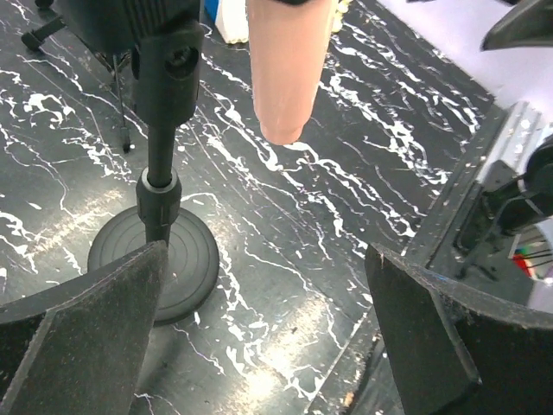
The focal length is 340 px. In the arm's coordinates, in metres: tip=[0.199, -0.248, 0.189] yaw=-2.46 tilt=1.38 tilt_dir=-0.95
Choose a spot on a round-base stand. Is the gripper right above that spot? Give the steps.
Round-base stand: at (193, 274)
Where the gripper would land: (207, 321)
Offset right in the image ≈ -0.018 m
Offset up in the image ≈ 0.035 m
Image right, in the arm's axes = (cos(yaw), sin(yaw)) = (cos(-2.46), sin(-2.46)) = (-0.777, -0.630)
Image up, in the arm's axes = (-sin(yaw), cos(yaw)) = (0.630, -0.777)
Move = offset right * image right + offset up * image up = -0.018 * (-0.777, -0.630) + 0.035 * (0.630, -0.777) = (0.036, -0.016) m
Goal = tip + move = (0.199, -0.248) + (0.036, -0.016) = (0.235, -0.264) m
Distance to move = sqrt(0.036^2 + (-0.016)^2) = 0.039 m
Lined up (within 0.02 m)? 0.039 >= 0.02, so no
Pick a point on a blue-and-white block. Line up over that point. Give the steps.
Blue-and-white block: at (229, 16)
Where the gripper would land: (207, 321)
Offset right in the image ≈ -0.012 m (as if seen from straight overhead; perspective puts the point's pixel right of the landing spot)
Offset up in the image ≈ 0.369 m
Image right, in the arm's axes = (cos(yaw), sin(yaw)) = (cos(-2.46), sin(-2.46)) = (-0.777, -0.630)
Image up, in the arm's axes = (-sin(yaw), cos(yaw)) = (0.630, -0.777)
Move = offset right * image right + offset up * image up = -0.012 * (-0.777, -0.630) + 0.369 * (0.630, -0.777) = (0.242, -0.279) m
Goal = tip + move = (0.199, -0.248) + (0.242, -0.279) = (0.441, -0.527) m
Distance to move = sqrt(0.242^2 + (-0.279)^2) = 0.369 m
Already lined up (within 0.02 m)? 0.369 >= 0.02, so no
